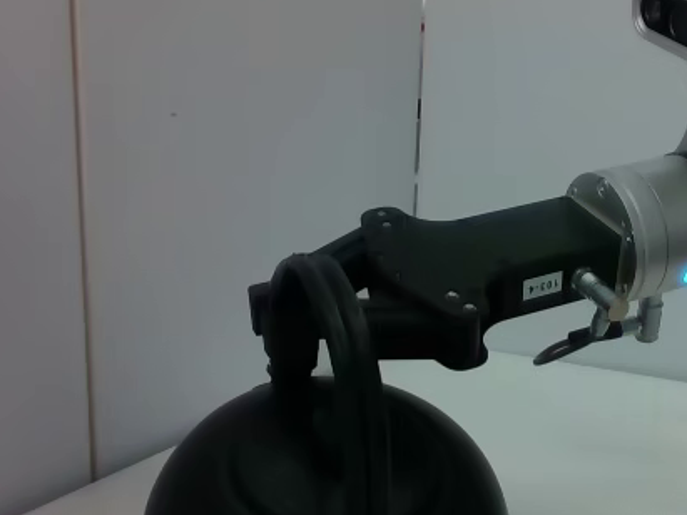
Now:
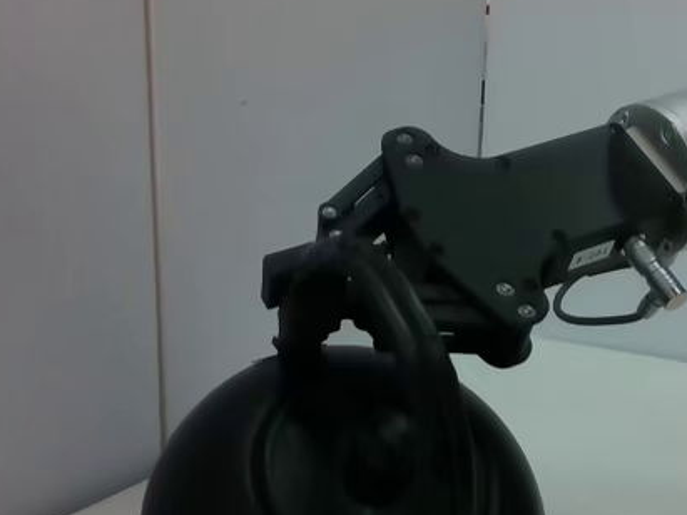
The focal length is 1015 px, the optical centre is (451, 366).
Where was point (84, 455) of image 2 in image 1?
[11, 469]
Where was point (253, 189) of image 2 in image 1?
[184, 202]
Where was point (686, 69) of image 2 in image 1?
[615, 86]
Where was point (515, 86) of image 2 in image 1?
[451, 102]
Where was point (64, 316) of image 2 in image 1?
out of view
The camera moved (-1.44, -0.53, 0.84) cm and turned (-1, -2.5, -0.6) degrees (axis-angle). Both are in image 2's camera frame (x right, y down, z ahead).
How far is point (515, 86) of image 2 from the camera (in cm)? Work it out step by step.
In image 1: (451, 102)
Lens distortion: small
Without the rotation = (451, 102) rotated by (1, 2.5, 0.6) degrees = (498, 83)
Disparity in x = 498 - 515 = -17 px
Pixels from centre = 498 - 451 = 47 px
Depth = (focal length * move right - pixels from centre * move ahead) / disparity = (1015 * (-1.44) - 47 * 0.84) / (-17) = (-1461.6 - 39.48) / (-17) = -1501.08 / (-17) = 88.3 cm
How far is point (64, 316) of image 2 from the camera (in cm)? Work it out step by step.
In image 1: out of view, so can't triangulate
Depth by eye ~ 51.6 cm
